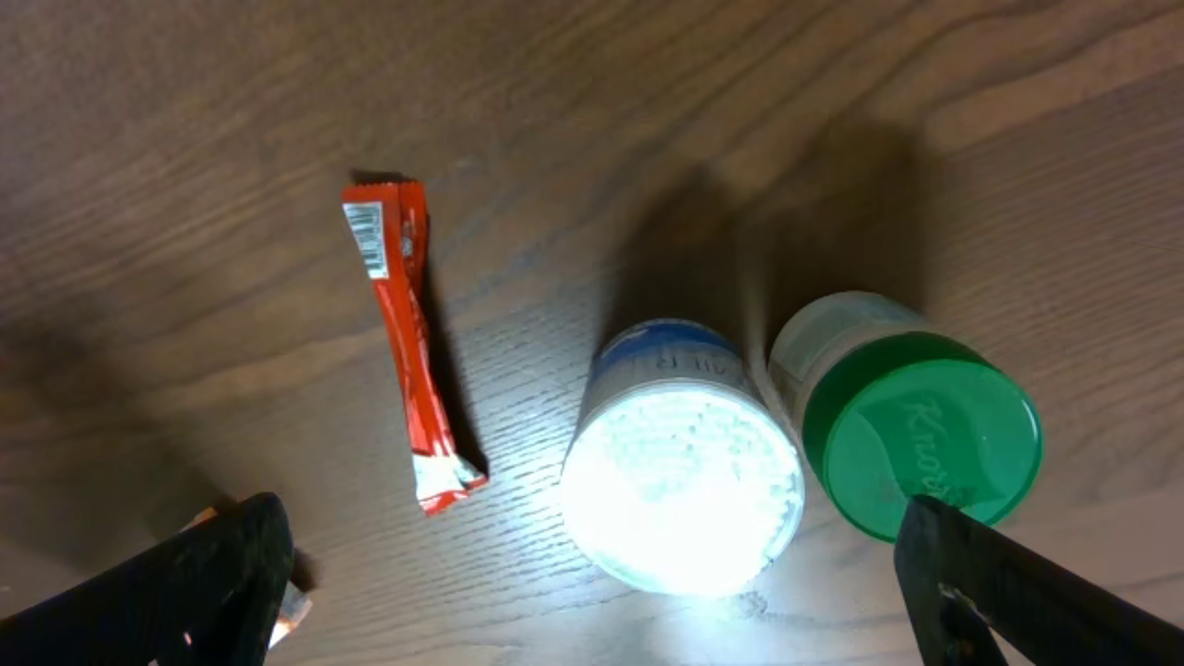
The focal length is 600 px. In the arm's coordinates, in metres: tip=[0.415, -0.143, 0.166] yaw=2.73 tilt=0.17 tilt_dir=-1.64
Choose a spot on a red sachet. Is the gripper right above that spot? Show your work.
Red sachet: at (383, 206)
Where the gripper would land: (612, 305)
Gap right in the picture ≈ -0.095 m
Gap up in the picture ≈ 0.043 m
Picture right, in the arm's axes = (cos(yaw), sin(yaw)) = (cos(2.73), sin(2.73)) = (-0.916, 0.400)
Picture up, in the arm's axes = (-sin(yaw), cos(yaw)) = (-0.400, -0.916)
Move = gap right × picture right + gap up × picture up = -0.095 × (-0.916, 0.400) + 0.043 × (-0.400, -0.916) = (0.070, -0.077) m
Goal = tip + move = (0.415, -0.143) + (0.070, -0.077) = (0.485, -0.220) m
Length of the move = √(0.070² + (-0.077)²) = 0.104 m
Lined up (within 0.02 m)? 0.104 ≥ 0.02, so no
